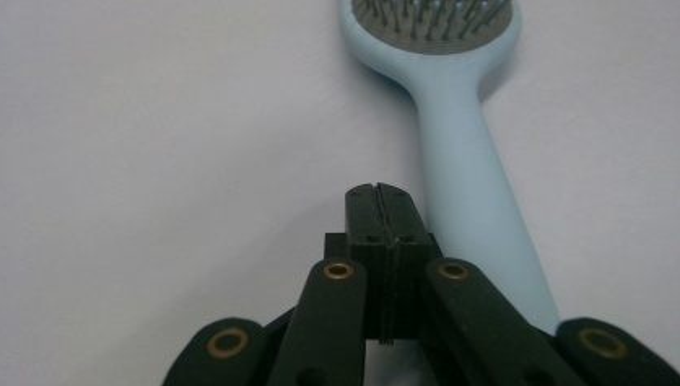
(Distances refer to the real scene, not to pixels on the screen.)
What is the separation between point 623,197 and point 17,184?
0.742ft

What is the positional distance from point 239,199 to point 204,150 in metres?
0.030

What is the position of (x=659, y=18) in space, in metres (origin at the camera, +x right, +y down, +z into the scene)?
(0.130, -0.071, 0.144)

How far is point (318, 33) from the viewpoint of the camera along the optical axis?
0.545 ft

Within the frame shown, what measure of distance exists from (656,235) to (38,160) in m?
0.230

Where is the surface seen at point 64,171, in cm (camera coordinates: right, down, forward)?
(-11.5, -0.9, 14.5)

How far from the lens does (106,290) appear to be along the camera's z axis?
11.8 centimetres

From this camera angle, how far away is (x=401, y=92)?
0.143m

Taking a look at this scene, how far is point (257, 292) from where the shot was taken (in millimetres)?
111

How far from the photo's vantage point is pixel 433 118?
0.101 meters

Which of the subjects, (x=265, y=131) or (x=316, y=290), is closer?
(x=316, y=290)

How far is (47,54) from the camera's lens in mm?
185

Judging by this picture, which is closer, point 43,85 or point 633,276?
point 633,276

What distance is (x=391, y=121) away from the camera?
0.447 feet

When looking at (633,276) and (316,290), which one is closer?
(316,290)

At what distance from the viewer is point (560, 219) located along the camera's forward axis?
11.0cm
